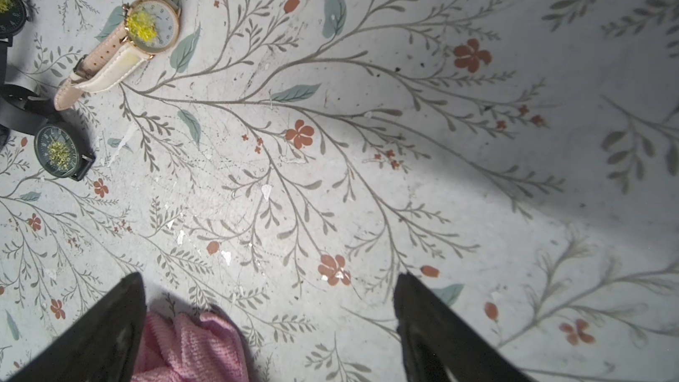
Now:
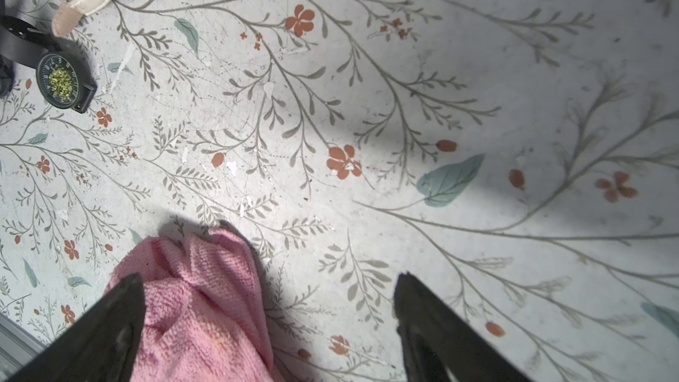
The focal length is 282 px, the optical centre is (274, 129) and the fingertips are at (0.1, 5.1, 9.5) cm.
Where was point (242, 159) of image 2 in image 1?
[237, 251]
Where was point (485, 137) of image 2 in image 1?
[465, 269]
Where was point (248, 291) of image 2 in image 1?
out of view
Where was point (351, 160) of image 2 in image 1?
[341, 269]
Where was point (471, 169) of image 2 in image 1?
[451, 295]
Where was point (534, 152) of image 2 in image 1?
[507, 290]
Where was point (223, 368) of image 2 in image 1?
out of view
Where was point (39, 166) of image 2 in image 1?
[30, 223]
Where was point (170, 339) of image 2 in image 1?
out of view
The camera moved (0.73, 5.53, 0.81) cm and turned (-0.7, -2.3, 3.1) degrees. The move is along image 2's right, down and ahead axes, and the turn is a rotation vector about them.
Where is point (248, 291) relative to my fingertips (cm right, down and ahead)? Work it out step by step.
Match in image 1: out of view, so can't triangulate
Estimated depth ~ 17.3 cm
Right of the camera ~ -1.5 cm
Down from the camera ~ 9.3 cm
From the fingertips = (right, down, depth) - fingertips = (-1.5, 9.3, 17.3) - (0.1, 5.1, 9.5) = (-1.6, 4.2, 7.8) cm
Is that point where the fingertips would close? no
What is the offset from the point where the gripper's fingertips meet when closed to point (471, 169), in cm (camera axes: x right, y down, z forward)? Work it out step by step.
Match in image 1: (451, 295)
Lens distortion: small, but non-square pixels can throw off triangulation
Estimated depth ~ 13.5 cm
Right of the camera = (x - centre x) * depth / focal length = (471 - 274) * 13.5 / 282 = 9.4 cm
Down from the camera = (y - centre y) * depth / focal length = (169 - 129) * 13.5 / 282 = 1.9 cm
From the fingertips = (right, down, depth) - fingertips = (9.4, 1.9, 13.5) - (0.1, 5.1, 9.5) = (9.3, -3.2, 4.0) cm
Is that point where the fingertips would close? no
